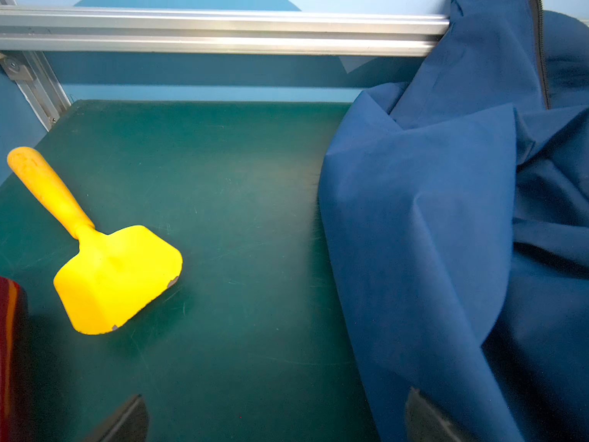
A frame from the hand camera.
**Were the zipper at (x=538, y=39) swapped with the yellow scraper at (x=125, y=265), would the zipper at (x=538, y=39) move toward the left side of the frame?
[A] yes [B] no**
[A] yes

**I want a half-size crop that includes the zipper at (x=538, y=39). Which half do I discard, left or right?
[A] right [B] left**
[B] left

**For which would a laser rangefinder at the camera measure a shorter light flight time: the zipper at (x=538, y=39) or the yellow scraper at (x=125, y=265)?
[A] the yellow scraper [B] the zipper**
[A] the yellow scraper

